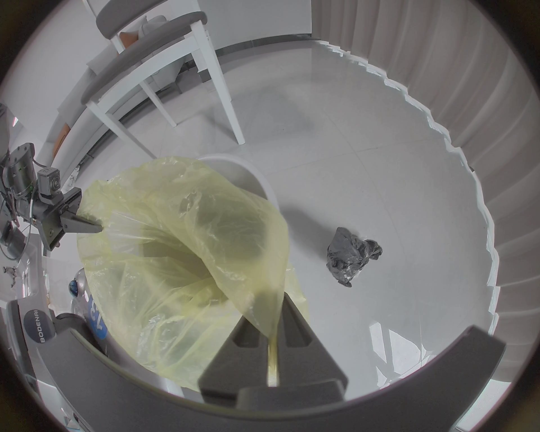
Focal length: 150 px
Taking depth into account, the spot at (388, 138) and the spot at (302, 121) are 36.9 centimetres apart.
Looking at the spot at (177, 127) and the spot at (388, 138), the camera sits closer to the spot at (388, 138).
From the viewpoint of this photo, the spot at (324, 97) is 56.9 centimetres away.
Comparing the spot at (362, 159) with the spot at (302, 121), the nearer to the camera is the spot at (362, 159).
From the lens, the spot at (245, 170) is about 18.4 centimetres away.
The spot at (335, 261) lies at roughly 26.7 centimetres from the camera.
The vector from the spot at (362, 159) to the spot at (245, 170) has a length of 46.0 centimetres.
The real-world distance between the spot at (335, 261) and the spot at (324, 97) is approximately 75.1 centimetres.
